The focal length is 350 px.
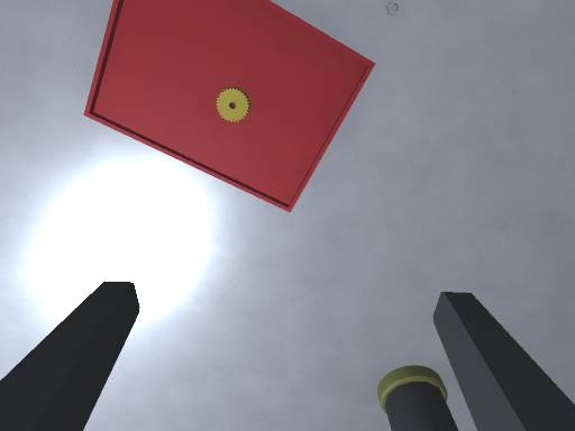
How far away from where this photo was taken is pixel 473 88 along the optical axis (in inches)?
12.58

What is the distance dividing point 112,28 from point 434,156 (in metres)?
0.313

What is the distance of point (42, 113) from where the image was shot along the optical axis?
33.1 cm

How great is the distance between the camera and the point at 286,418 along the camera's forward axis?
514 mm

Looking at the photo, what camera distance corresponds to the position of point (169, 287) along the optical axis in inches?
16.38

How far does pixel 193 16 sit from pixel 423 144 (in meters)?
0.239

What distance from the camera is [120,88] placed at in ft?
1.044

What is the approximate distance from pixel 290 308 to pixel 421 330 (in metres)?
0.170

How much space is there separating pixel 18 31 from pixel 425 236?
0.433 meters

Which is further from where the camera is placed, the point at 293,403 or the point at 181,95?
the point at 293,403

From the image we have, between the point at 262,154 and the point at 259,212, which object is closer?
the point at 262,154

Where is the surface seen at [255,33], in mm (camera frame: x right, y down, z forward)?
(-27, -156, 299)

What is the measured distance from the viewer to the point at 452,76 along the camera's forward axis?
0.316 m

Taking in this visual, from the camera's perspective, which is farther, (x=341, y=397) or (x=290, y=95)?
(x=341, y=397)

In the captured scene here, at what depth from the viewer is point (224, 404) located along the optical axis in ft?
1.648

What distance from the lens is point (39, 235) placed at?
0.387m

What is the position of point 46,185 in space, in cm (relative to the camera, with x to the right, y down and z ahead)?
(-25.0, -3.1, 36.2)
